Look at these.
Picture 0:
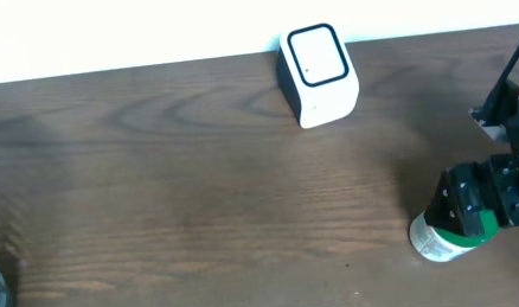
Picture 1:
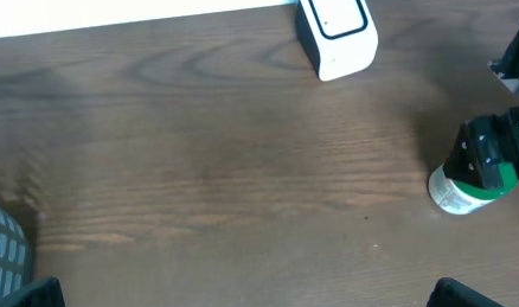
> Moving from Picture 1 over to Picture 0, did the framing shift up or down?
Up
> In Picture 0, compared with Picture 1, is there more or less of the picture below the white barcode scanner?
Less
